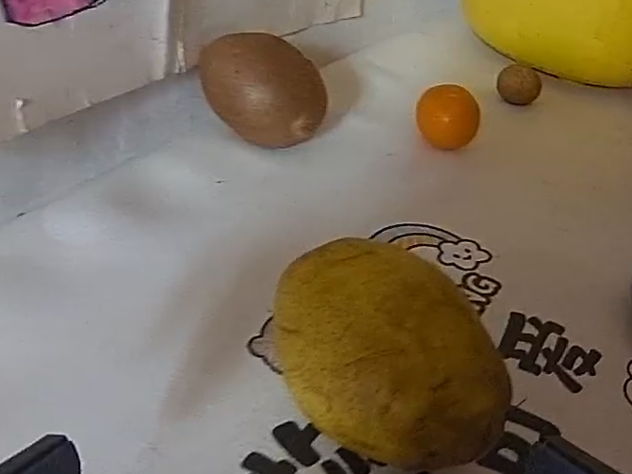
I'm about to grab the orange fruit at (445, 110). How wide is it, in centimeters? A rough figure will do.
3
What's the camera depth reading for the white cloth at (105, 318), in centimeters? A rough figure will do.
23
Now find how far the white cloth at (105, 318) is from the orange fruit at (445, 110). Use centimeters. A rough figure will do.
20
